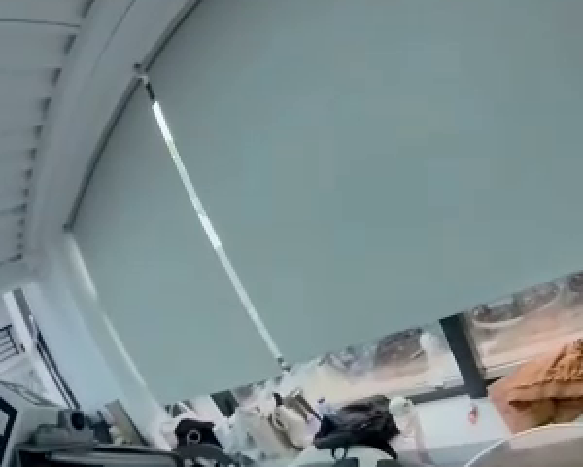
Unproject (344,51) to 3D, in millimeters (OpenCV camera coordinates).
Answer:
(156, -644, 1001)

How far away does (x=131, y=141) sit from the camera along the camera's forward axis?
177.5cm

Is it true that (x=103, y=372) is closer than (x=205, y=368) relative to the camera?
No

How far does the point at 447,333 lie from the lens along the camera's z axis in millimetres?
917

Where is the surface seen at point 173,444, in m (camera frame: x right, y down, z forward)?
(-0.919, 1.404, 1.742)

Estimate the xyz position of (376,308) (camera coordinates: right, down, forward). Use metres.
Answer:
(0.307, 0.270, 1.027)

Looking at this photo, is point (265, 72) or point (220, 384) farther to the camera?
point (220, 384)

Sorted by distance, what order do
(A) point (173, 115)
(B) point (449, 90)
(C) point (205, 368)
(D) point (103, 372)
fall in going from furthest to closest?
(D) point (103, 372)
(C) point (205, 368)
(A) point (173, 115)
(B) point (449, 90)

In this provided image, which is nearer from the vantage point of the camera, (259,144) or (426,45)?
(426,45)

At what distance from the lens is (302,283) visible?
1.20 metres

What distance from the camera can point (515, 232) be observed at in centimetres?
73.4

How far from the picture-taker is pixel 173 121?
153.0cm

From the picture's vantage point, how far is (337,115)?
1.04m

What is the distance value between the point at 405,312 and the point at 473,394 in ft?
1.47

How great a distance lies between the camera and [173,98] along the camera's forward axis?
151.4 centimetres

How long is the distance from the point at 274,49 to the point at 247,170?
0.49 m

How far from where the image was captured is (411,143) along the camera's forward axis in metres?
0.90

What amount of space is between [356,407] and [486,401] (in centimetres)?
53.8

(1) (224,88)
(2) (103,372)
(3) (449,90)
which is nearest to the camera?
(3) (449,90)

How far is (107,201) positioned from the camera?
2.04m

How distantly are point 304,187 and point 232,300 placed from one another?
0.68m

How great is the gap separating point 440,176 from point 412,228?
0.19 m

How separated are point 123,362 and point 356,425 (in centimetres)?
226.0
